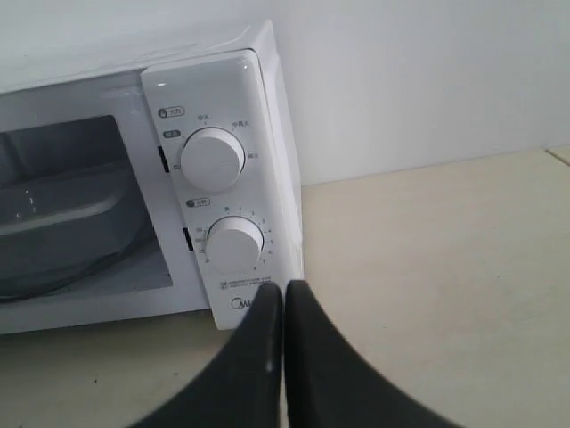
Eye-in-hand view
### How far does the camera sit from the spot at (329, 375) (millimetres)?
73 millimetres

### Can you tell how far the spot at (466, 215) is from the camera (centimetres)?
53.2 centimetres

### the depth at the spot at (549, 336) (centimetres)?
35.2 centimetres

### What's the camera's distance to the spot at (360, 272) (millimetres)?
467 millimetres

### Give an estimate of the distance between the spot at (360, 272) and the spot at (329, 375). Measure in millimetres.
405 millimetres

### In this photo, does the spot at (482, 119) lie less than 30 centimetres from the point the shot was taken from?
No

